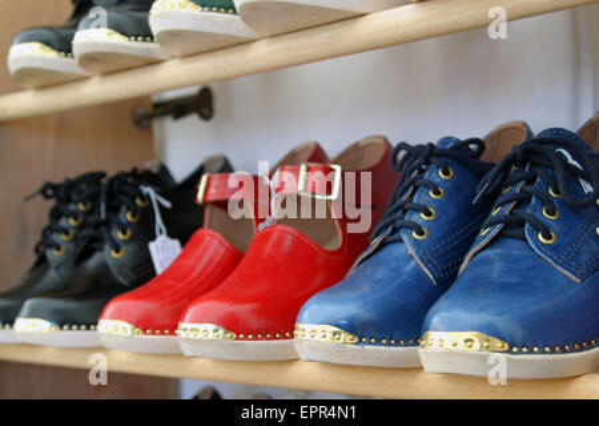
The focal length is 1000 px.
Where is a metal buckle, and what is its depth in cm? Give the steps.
Position in the image: (305, 181)
Edges: (297, 181), (340, 184)
Size in pixels = √((340 - 297)² + (184 - 181)²) = 43 px
Real size ≈ 3.1 cm
Depth = focal length × real size / size in pixels = 1000 × 3.1 / 43 = 72.1 cm
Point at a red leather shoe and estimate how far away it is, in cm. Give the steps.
Position in the image: (193, 262)
Edges: (119, 348), (308, 143)
Size in pixels = √((308 - 119)² + (348 - 143)²) = 279 px
Real size ≈ 22.3 cm
Depth = focal length × real size / size in pixels = 1000 × 22.3 / 279 = 79.9 cm
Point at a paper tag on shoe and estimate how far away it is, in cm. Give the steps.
Position in the image: (164, 252)
Edges: (156, 273), (169, 237)
Size in pixels = √((169 - 156)² + (273 - 237)²) = 38 px
Real size ≈ 3.3 cm
Depth = focal length × real size / size in pixels = 1000 × 3.3 / 38 = 86.8 cm
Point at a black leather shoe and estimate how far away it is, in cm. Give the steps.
Position in the image: (116, 253)
Edges: (36, 344), (212, 157)
Size in pixels = √((212 - 36)² + (344 - 157)²) = 257 px
Real size ≈ 22.2 cm
Depth = focal length × real size / size in pixels = 1000 × 22.2 / 257 = 86.4 cm
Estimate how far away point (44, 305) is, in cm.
81.2
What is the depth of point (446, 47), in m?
0.879
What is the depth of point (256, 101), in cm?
102.8
